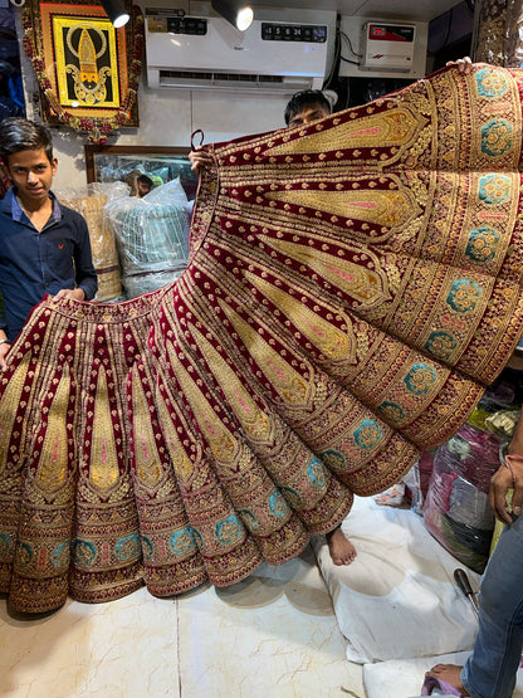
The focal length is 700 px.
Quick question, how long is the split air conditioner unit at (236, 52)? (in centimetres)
around 83.3 centimetres

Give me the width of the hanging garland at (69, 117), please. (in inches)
around 21.9 inches

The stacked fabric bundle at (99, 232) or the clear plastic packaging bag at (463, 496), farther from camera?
the stacked fabric bundle

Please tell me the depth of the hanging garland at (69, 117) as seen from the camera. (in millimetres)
around 3117 millimetres

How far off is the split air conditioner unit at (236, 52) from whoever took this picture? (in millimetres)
around 3185 millimetres

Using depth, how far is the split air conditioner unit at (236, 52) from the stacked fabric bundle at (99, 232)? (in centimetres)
around 103.4 centimetres

